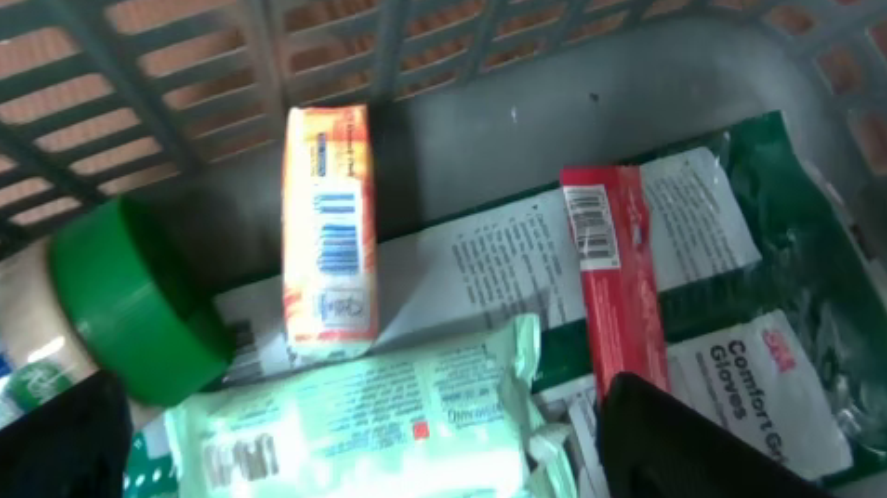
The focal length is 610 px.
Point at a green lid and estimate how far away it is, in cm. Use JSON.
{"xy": [142, 314], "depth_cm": 16.2}
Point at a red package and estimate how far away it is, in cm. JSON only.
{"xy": [605, 192], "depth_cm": 23.0}
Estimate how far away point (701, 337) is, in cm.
22.6
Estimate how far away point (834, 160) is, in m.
0.25
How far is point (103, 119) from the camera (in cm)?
16.4
